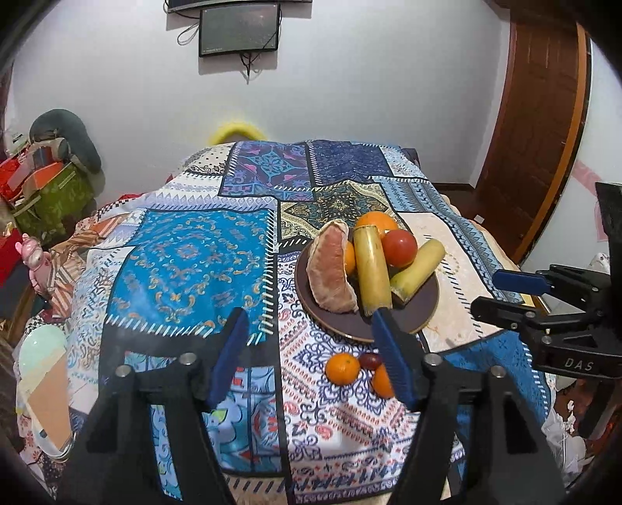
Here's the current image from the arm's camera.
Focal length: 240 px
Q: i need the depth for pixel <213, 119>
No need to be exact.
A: ~107 centimeters
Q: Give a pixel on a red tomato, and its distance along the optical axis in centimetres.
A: <399, 249>, 28 centimeters
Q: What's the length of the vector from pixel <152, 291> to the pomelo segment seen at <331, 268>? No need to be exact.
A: ~22 centimeters
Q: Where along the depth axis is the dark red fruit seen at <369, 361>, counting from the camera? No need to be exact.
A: ~22 centimeters
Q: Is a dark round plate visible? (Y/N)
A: Y
